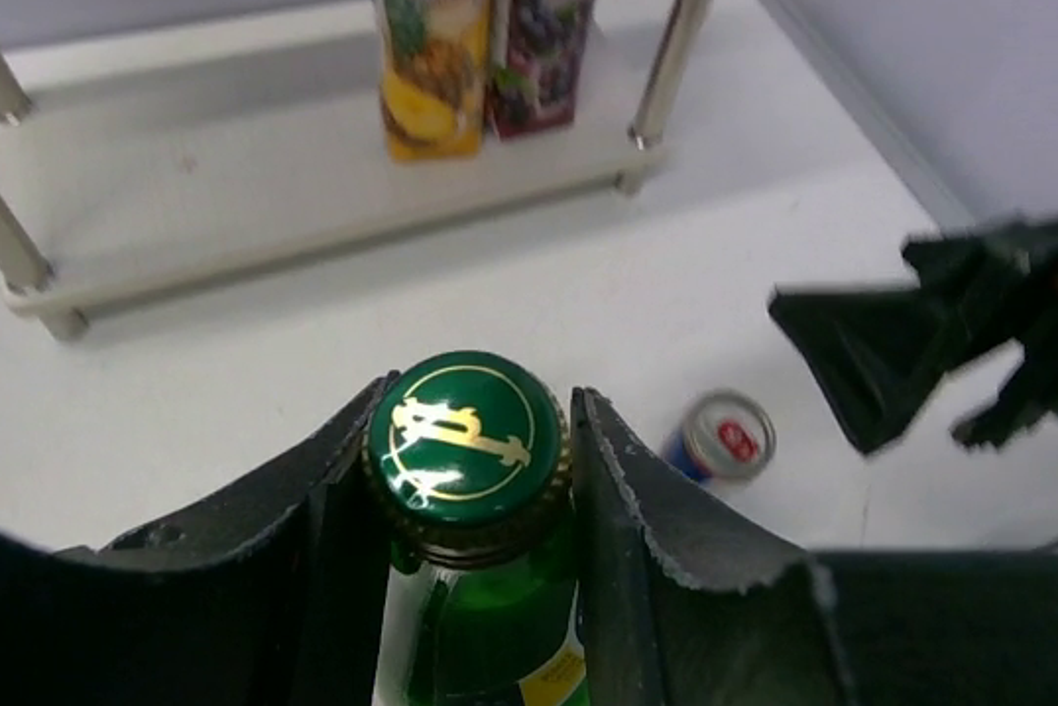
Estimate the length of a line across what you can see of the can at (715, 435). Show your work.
Physical size ~ 5.1 cm
Opposite edges: (685, 415), (763, 467)
Size in pixels = sqrt((763 - 685)**2 + (467 - 415)**2) = 94 px
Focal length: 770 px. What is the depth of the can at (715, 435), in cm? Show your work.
Depth = focal length * physical size / size in pixels = 770 * 5.1 / 94 = 41.8 cm
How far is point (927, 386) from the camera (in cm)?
25.7
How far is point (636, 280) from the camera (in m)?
0.637
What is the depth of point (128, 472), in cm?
50.7
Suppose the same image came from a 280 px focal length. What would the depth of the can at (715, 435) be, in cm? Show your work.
Depth = focal length * physical size / size in pixels = 280 * 5.1 / 94 = 15.2 cm
